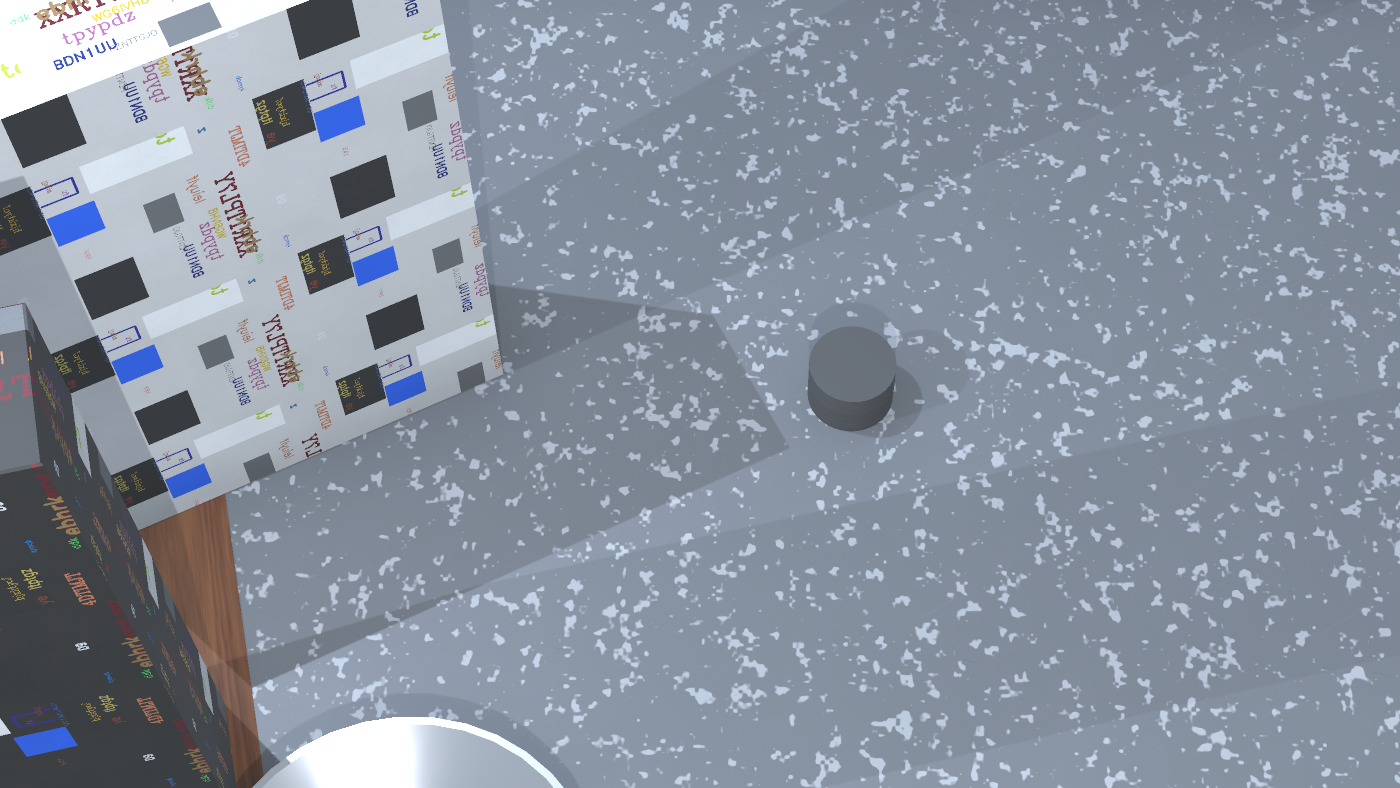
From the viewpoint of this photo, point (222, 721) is 37.4 inches away.
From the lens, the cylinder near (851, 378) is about 39.8 inches away.
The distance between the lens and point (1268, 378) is 40.8 inches.
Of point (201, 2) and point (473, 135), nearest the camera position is point (201, 2).
